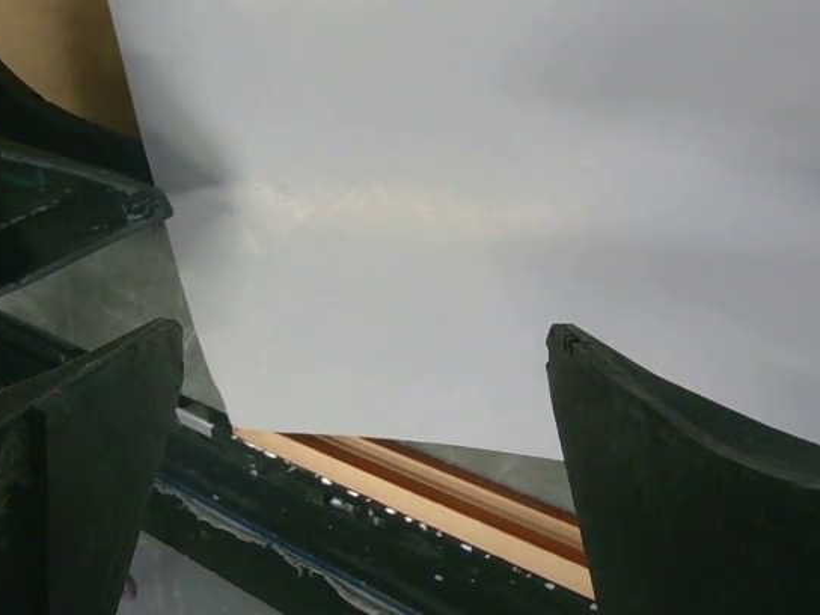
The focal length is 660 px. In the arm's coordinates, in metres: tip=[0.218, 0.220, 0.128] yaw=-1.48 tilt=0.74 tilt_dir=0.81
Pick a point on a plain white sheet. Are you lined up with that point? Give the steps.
Plain white sheet: pixel (599, 110)
Where the gripper would land if it went straight down: (536, 210)
Gap right in the picture: about 0.020 m
Gap up in the picture: about 0.038 m
Picture right, in the arm's axes = (cos(yaw), sin(yaw)) = (cos(-1.48), sin(-1.48)) = (0.091, -0.996)
Picture up, in the arm's axes = (-sin(yaw), cos(yaw)) = (0.996, 0.091)
Move = gap right * picture right + gap up * picture up = 0.020 * (0.091, -0.996) + 0.038 * (0.996, 0.091) = (0.040, -0.016) m
New position = tip + move = (0.218, 0.220) + (0.040, -0.016) = (0.258, 0.204) m
Length of the move = sqrt(0.040^2 + (-0.016)^2) = 0.043 m
Lined up (within 0.02 m)? 0.043 >= 0.02, so no
